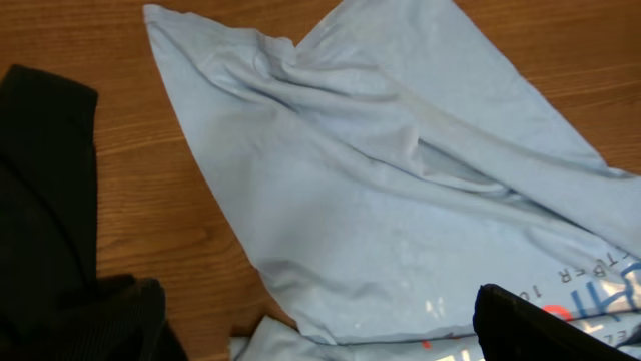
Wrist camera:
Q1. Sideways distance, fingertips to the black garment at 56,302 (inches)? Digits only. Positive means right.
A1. -9.4

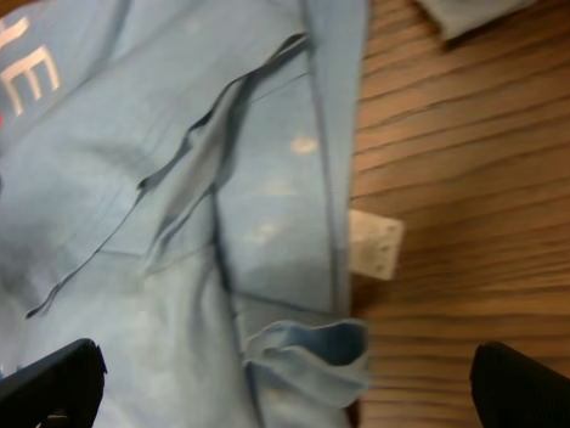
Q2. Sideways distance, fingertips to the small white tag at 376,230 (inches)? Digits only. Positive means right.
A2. 1.5

